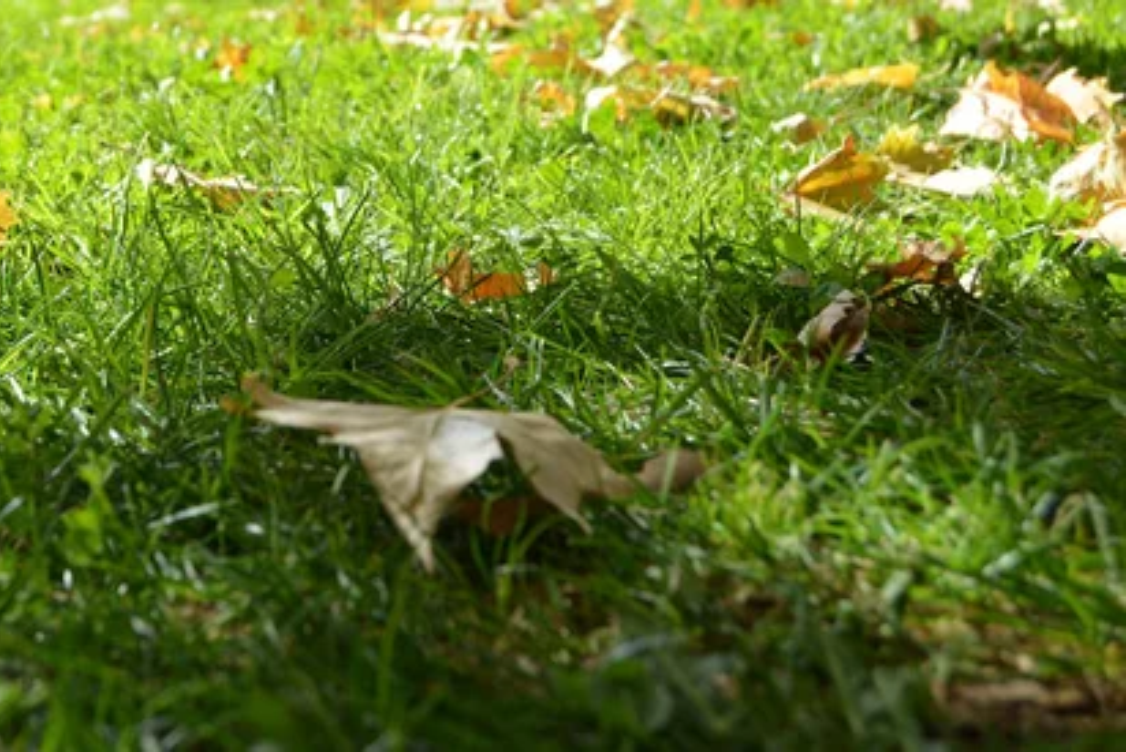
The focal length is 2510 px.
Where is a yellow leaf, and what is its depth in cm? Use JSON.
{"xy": [1007, 110], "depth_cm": 203.4}
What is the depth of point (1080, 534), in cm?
128.6
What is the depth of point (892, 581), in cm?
126.6
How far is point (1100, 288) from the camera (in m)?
1.578
